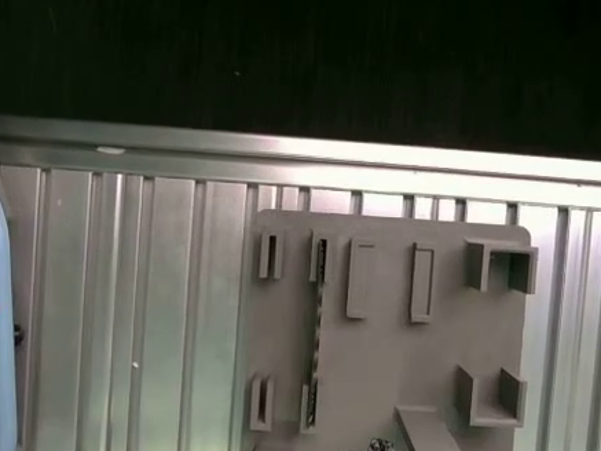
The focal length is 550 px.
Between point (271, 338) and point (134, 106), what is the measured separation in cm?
96.0

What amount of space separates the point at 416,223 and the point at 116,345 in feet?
0.811

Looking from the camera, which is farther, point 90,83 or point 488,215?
point 90,83

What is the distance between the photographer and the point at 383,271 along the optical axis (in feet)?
1.333

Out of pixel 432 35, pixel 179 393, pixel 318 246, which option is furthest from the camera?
pixel 432 35

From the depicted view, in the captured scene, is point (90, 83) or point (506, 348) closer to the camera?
point (506, 348)

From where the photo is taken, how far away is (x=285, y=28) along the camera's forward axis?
1.220 m

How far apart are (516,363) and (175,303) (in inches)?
10.36

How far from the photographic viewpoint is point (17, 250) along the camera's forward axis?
42.2cm

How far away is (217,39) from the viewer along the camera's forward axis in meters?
1.226

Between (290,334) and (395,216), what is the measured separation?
0.119 meters

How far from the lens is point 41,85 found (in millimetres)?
1247

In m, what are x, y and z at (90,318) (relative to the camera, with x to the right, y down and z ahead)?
(-0.162, 0.072, 0.422)

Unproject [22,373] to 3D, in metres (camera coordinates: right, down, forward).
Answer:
(-0.214, 0.114, 0.423)

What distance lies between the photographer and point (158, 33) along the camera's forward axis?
4.043 ft

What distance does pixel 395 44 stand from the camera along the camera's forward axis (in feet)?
3.972

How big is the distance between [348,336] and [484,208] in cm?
14.2

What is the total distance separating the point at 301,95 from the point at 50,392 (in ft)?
3.014

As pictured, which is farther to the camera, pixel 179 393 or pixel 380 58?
pixel 380 58

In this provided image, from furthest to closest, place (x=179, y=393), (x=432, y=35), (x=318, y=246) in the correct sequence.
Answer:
(x=432, y=35) → (x=179, y=393) → (x=318, y=246)

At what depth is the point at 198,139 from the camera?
0.418m

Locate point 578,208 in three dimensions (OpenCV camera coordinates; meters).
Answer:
(0.214, -0.013, 0.410)

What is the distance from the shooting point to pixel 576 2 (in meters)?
1.195
